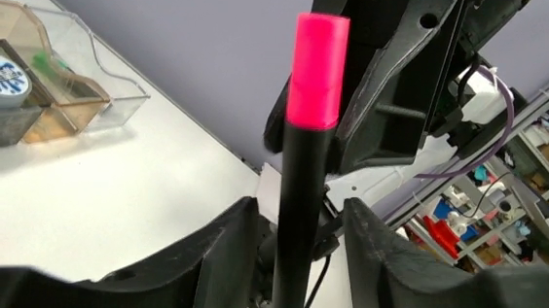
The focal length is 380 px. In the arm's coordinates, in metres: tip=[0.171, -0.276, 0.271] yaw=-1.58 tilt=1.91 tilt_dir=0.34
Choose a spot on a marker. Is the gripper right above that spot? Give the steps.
Marker: at (314, 93)
Going straight down, the gripper lands at: (299, 203)
Gap right in the image ≈ -0.029 m, after correcting for the viewing angle (in raw pixels, the point is right of the landing spot)
Gap up in the image ≈ -0.020 m, after correcting for the viewing angle (in raw pixels, the point is above the landing spot)
Image right, in the arm's axes = (cos(yaw), sin(yaw)) = (cos(-1.58), sin(-1.58)) = (-0.009, -1.000)
Image up, in the arm's axes = (-sin(yaw), cos(yaw)) = (1.000, -0.009)
Move = gap right × image right + gap up × image up = -0.029 × (-0.009, -1.000) + (-0.020) × (1.000, -0.009) = (-0.020, 0.029) m
Goal = tip + move = (0.171, -0.276) + (-0.020, 0.029) = (0.151, -0.247) m
Distance to move = √((-0.020)² + 0.029²) = 0.035 m
Lined up (within 0.02 m)? 0.035 ≥ 0.02, so no
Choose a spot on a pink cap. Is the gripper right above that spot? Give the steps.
Pink cap: at (321, 45)
Going straight down, the gripper lands at: (299, 203)
Gap right in the image ≈ -0.037 m, after correcting for the viewing angle (in raw pixels, the point is right of the landing spot)
Gap up in the image ≈ -0.020 m, after correcting for the viewing angle (in raw pixels, the point is above the landing spot)
Image right, in the arm's axes = (cos(yaw), sin(yaw)) = (cos(-1.58), sin(-1.58)) = (-0.009, -1.000)
Image up, in the arm's axes = (-sin(yaw), cos(yaw)) = (1.000, -0.009)
Move = gap right × image right + gap up × image up = -0.037 × (-0.009, -1.000) + (-0.020) × (1.000, -0.009) = (-0.020, 0.037) m
Goal = tip + move = (0.171, -0.276) + (-0.020, 0.037) = (0.151, -0.239) m
Distance to move = √((-0.020)² + 0.037²) = 0.042 m
Lined up (within 0.02 m)? 0.042 ≥ 0.02, so no
